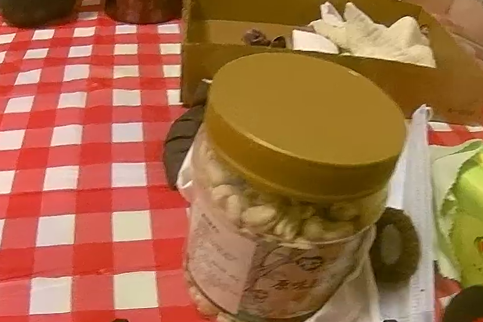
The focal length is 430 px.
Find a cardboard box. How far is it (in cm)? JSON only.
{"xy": [221, 8], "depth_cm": 52.0}
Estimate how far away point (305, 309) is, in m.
0.229
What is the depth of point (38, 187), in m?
0.301
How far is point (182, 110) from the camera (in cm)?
39.2
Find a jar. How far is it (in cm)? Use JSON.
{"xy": [298, 145], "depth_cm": 16.3}
